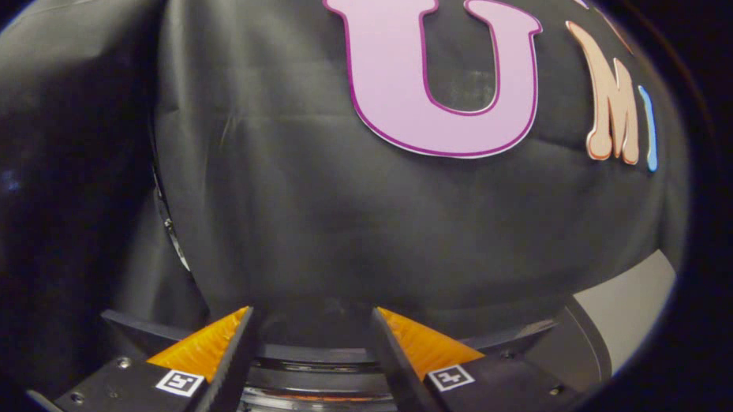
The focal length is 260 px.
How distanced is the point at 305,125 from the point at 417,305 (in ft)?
1.335

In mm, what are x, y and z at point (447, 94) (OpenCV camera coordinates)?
(117, -171, 309)

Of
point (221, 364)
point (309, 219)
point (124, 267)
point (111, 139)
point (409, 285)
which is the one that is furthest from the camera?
point (409, 285)

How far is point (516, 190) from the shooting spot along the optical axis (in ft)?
1.193

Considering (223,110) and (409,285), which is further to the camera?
(409,285)

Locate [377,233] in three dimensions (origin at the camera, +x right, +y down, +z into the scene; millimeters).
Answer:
(18, 48, 398)

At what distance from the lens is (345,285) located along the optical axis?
43.6cm

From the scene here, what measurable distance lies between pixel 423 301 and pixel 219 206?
0.394m

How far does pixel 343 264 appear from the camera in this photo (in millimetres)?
419

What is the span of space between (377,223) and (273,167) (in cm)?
18.1

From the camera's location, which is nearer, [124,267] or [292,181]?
[124,267]

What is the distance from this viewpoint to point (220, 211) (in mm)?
300

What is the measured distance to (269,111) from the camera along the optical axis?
12.43 inches

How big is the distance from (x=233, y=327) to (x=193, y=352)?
33 mm

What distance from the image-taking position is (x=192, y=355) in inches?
2.90

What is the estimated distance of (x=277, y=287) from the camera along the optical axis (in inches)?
16.35

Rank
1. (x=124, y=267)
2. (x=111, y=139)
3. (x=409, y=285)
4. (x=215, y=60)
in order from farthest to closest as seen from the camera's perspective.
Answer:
(x=409, y=285)
(x=215, y=60)
(x=124, y=267)
(x=111, y=139)

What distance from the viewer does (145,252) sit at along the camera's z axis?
0.249 meters

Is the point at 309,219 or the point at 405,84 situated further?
the point at 309,219

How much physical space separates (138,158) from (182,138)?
7.3cm

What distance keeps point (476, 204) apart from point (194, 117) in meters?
0.415

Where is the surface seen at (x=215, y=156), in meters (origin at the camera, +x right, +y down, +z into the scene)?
(-0.187, -0.074, 0.280)

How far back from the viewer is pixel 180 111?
22.8cm
